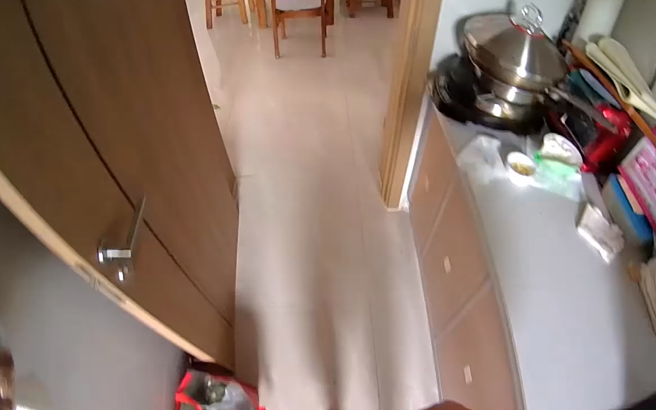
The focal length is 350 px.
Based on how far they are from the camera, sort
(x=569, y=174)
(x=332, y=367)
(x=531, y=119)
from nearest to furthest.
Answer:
(x=569, y=174)
(x=531, y=119)
(x=332, y=367)

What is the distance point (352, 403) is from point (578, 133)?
1.335m

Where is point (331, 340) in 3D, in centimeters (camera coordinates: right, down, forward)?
(1.3, 55.7, 135.5)

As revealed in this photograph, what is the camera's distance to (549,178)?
84.2cm

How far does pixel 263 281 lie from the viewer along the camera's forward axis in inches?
59.16

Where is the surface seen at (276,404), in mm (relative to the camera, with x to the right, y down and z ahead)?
(-215, 785, 1201)

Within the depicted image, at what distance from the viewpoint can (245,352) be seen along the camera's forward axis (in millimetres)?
1330

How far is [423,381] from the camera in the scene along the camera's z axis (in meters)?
1.256

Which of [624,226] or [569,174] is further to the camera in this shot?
[569,174]

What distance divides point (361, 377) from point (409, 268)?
56.4 centimetres

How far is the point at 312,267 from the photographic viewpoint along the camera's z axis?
5.143 ft

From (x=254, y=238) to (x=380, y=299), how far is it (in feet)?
2.187

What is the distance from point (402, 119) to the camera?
1.336 m

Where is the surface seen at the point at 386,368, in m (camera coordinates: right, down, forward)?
(0.237, 0.671, 1.297)

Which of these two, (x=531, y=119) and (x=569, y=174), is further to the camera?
(x=531, y=119)

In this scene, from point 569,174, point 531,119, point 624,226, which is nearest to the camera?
point 624,226

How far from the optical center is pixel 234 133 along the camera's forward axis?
6.997 ft

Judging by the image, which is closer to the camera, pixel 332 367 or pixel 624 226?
pixel 624 226

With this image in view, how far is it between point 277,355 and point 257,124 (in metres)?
1.454

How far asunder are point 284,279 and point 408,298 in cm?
56.3

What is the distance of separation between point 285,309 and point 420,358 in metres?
0.615

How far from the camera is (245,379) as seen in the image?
126.7 cm

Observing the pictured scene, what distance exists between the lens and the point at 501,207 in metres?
0.799
